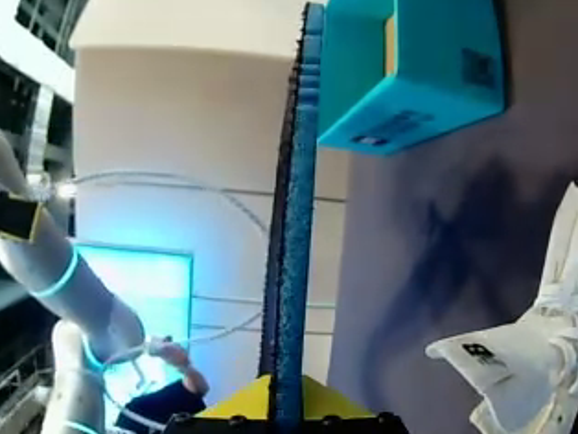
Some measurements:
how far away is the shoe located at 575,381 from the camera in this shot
around 16 cm
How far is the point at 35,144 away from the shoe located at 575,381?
around 802 cm
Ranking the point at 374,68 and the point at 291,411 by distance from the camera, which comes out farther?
the point at 374,68
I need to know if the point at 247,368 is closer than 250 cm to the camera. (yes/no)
yes
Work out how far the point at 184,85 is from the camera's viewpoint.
around 164 cm
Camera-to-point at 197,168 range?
around 186 cm
